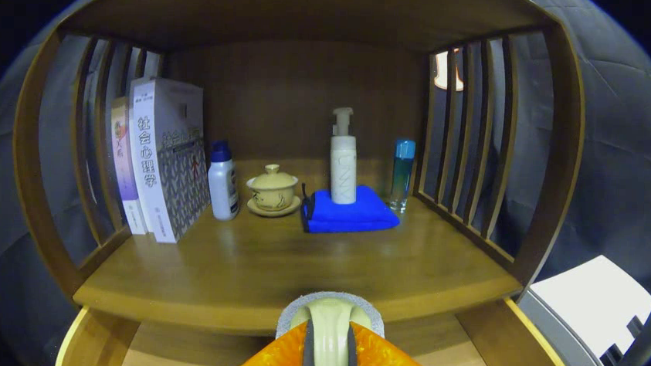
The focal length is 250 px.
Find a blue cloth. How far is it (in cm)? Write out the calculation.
Pixel: (362, 216)
Opposite edges: (303, 212), (387, 206)
Size in pixels = √((387 - 303)² + (212 - 206)²) = 84 px
Actual size ≈ 13.0 cm
Distance from the camera = focal length · actual size / size in pixels = 250 · 13.0 / 84 = 38.7 cm
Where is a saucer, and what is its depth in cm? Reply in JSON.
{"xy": [296, 201], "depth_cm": 41.3}
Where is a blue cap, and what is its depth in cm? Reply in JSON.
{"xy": [403, 144], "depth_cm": 37.9}
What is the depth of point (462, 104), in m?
0.328
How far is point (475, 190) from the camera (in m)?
0.329
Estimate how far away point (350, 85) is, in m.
0.412
